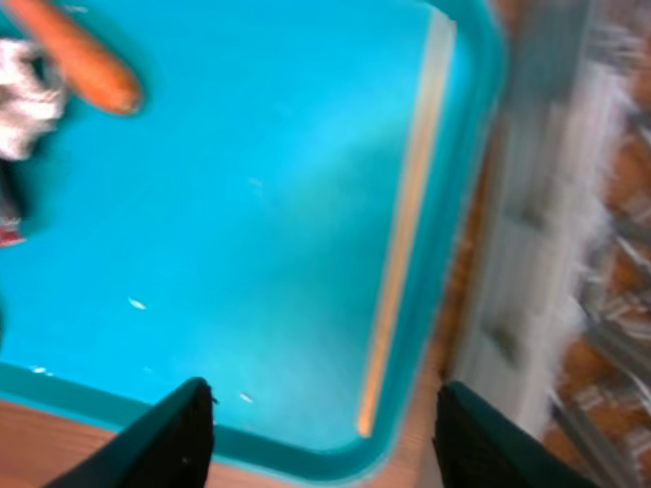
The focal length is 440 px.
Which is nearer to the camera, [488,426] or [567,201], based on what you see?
[488,426]

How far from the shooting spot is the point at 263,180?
0.254 meters

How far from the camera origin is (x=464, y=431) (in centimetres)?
7.7

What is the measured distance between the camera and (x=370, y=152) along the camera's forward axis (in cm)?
24.5

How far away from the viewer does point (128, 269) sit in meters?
0.273

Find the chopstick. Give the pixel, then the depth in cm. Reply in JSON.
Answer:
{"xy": [408, 232], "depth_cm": 24.9}

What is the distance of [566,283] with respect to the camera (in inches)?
5.89

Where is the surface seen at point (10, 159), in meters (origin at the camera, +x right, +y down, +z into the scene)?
(-0.195, -0.052, 0.268)

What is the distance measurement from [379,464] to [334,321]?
9.1 centimetres

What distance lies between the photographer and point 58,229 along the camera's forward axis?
274mm

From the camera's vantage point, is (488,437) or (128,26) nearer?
(488,437)

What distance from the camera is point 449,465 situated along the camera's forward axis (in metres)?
0.086

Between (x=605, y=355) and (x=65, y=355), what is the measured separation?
1.080ft

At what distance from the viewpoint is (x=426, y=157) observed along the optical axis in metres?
0.241

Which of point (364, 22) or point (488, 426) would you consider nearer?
point (488, 426)

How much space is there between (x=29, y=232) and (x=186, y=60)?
0.490ft

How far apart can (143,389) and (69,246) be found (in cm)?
10.4

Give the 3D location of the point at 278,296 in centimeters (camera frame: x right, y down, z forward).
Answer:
(-2.8, 3.1, 26.5)
